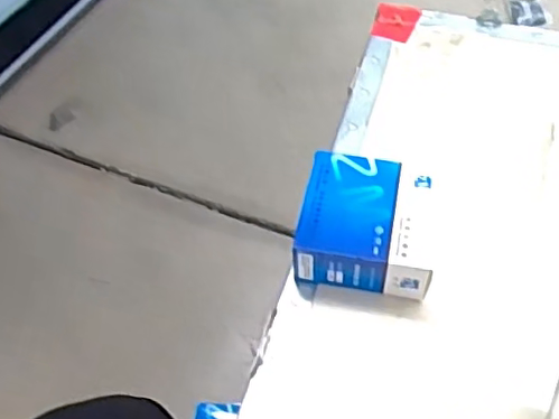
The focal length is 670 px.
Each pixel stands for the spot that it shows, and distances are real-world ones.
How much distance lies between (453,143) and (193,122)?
723 mm

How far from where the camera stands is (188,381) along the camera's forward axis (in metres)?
0.941

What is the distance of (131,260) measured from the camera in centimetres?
102.4

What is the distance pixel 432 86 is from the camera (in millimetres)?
545

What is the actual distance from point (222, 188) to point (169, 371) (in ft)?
0.974

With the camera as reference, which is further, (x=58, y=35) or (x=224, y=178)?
(x=58, y=35)

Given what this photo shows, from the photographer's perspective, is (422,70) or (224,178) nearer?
(422,70)

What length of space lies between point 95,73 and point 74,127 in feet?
0.442

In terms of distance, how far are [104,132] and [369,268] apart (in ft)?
2.743

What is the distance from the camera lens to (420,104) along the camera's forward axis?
0.534m

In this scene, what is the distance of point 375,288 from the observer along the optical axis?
0.426m

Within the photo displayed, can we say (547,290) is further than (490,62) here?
No

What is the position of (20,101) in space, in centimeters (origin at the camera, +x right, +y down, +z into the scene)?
(-45.1, -18.9, 119.1)

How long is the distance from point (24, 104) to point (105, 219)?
0.959ft

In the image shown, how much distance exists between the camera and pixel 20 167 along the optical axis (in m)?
1.104

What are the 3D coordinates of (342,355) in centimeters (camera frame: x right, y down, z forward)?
(3.9, 9.0, 41.1)

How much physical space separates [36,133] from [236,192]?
362 mm

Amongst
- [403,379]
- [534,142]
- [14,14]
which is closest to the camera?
[403,379]

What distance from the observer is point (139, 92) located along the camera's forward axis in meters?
1.204

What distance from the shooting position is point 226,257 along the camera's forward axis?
101.7 centimetres

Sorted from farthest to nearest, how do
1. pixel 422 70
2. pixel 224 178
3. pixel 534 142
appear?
1. pixel 224 178
2. pixel 422 70
3. pixel 534 142

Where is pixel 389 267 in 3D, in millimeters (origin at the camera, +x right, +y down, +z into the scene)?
(67, 35, 405)

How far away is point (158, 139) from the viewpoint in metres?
1.133
